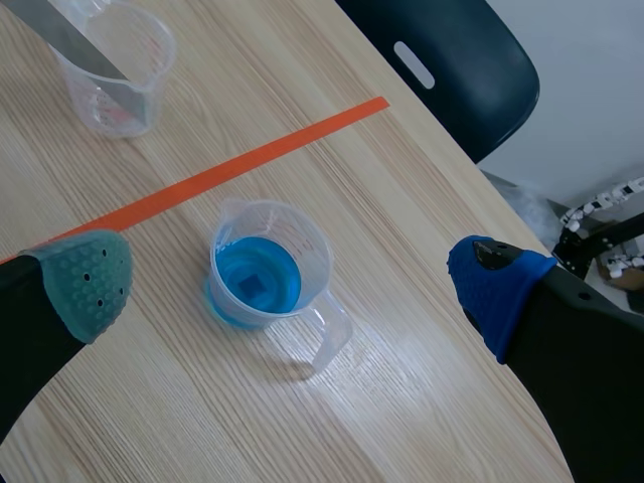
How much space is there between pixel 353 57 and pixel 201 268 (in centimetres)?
39.0

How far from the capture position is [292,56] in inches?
20.37

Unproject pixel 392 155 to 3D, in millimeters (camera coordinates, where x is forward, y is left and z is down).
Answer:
(521, -85, -111)

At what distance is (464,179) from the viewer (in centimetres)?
56.3

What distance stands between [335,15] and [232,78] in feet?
0.777

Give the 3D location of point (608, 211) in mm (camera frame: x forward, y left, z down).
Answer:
(1736, -1249, -124)

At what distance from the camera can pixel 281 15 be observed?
54.1cm

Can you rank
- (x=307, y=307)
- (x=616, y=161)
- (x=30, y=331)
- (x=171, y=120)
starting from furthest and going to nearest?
(x=616, y=161), (x=171, y=120), (x=307, y=307), (x=30, y=331)

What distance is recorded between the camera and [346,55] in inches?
22.25

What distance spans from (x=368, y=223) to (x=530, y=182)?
4.934ft

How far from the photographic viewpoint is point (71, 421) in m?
0.275

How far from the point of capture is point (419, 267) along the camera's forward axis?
464mm

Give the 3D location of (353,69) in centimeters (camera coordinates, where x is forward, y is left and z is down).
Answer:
(55.9, -3.6, -24.2)

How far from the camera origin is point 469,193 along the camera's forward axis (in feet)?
1.820

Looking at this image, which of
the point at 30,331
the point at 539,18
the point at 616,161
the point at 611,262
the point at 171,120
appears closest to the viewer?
the point at 30,331

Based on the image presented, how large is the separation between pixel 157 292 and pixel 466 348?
0.331m

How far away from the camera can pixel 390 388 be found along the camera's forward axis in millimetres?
387

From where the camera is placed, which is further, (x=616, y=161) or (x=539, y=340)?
(x=616, y=161)

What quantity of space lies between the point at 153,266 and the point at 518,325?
0.318 meters

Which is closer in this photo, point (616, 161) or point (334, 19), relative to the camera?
point (334, 19)

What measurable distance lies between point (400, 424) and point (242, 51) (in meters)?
0.459

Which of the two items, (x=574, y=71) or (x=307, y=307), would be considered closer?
(x=307, y=307)

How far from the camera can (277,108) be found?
0.470 meters
